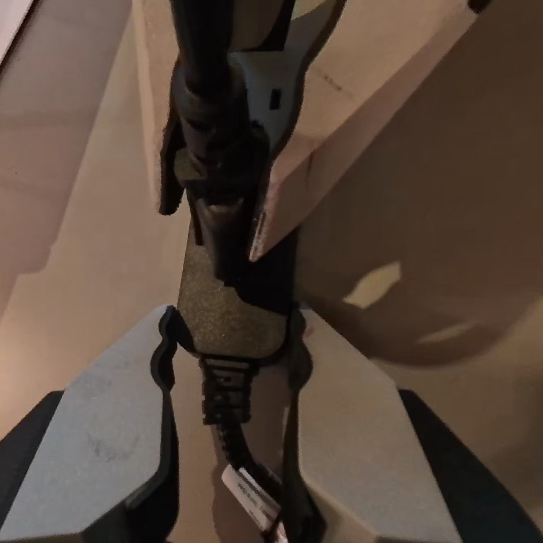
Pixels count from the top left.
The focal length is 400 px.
[request] How far off is the point at x=101, y=141 from whoever took this picture?
[reply] Roughly 216 millimeters from the viewpoint.
[request] Give the depth of the point at x=476, y=208 relative to the camera.
[reply] The point at x=476, y=208 sits about 157 millimeters away.
[request] What's the z-distance of the point at x=434, y=401 from the camera?
[reply] The point at x=434, y=401 sits about 140 millimeters away.
[request] Measure the straight-line distance from the point at x=315, y=487 to the point at x=237, y=72.
[reply] Roughly 78 millimeters in a straight line.
[request] How far is the point at x=215, y=502 away from the point at x=70, y=141?
[reply] That's roughly 198 millimeters.
[request] In this picture, how far from the camera is the point at x=315, y=487?
[reply] About 65 millimeters from the camera.
[request] Range to the point at x=237, y=72?
[reply] The depth is 84 millimeters.
[request] Which is the closer of the two, the point at x=70, y=141 or the point at x=215, y=502?
[reply] That's the point at x=215, y=502.
